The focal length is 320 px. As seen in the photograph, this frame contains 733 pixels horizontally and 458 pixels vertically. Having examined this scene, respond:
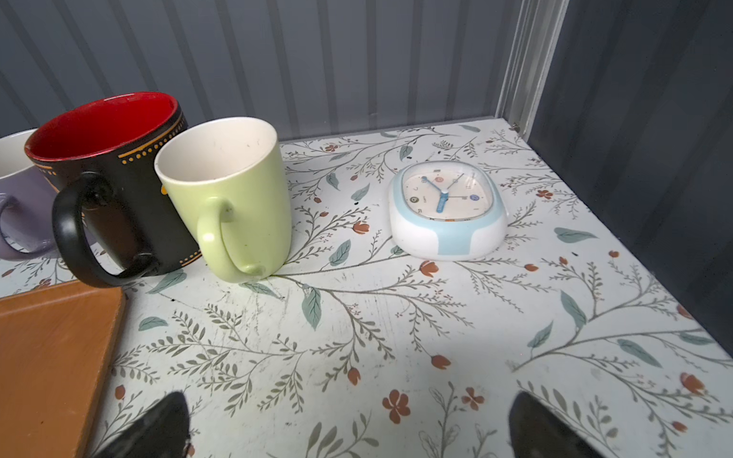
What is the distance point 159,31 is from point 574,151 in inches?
19.63

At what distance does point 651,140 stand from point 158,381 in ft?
1.408

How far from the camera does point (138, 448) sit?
0.071m

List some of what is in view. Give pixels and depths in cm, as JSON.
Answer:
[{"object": "green mug", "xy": [231, 185], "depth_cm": 19.0}]

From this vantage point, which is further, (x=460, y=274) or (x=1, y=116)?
(x=1, y=116)

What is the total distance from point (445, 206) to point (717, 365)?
189 millimetres

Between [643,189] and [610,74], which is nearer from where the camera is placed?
[643,189]

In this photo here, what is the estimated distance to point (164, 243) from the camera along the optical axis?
0.254 meters

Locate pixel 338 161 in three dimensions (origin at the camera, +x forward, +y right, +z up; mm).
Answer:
(388, -35, 77)

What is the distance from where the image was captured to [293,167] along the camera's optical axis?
381mm

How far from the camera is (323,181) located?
14.16 inches

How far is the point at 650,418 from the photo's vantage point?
0.620 feet

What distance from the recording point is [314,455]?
0.587 feet

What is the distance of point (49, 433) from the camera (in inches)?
7.27

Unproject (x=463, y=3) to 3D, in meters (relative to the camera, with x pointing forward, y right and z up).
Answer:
(0.387, 0.114, 0.253)

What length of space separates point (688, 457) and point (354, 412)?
0.175 metres

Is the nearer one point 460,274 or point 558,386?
point 558,386

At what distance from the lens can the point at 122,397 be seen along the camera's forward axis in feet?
0.661
